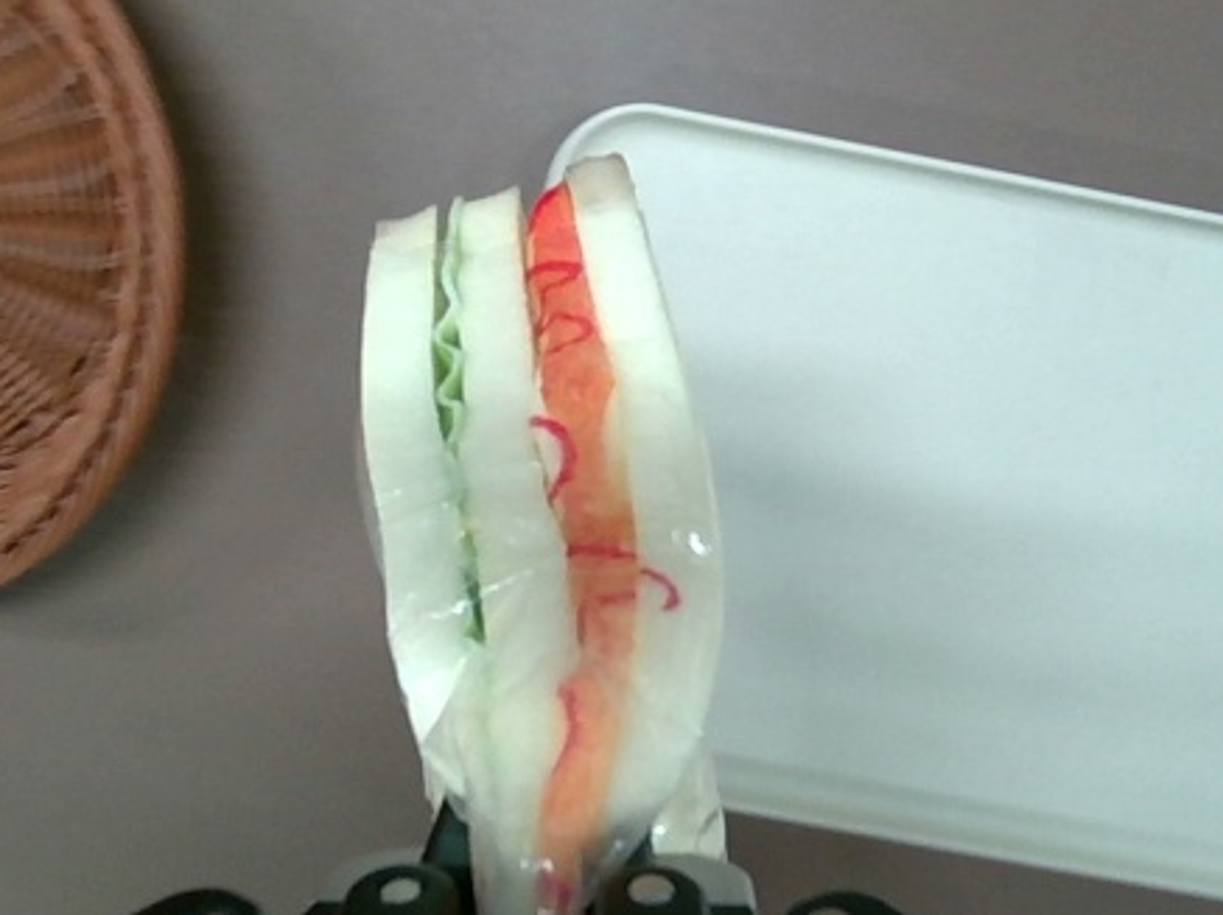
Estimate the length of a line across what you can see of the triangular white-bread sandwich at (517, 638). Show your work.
True size ≈ 4.3 cm
Opposite edges: (395, 656), (719, 611)
Apparent size = √((719 − 395)² + (656 − 611)²) = 327 px
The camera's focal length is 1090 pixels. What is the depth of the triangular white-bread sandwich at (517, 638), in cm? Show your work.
Depth = focal length × true size / apparent size = 1090 × 4.3 / 327 = 14.3 cm
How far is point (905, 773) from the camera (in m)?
0.448
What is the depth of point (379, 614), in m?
0.442
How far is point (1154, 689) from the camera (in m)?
0.438
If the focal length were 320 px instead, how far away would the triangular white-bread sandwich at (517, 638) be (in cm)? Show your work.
Depth = focal length × true size / apparent size = 320 × 4.3 / 327 = 4.2 cm
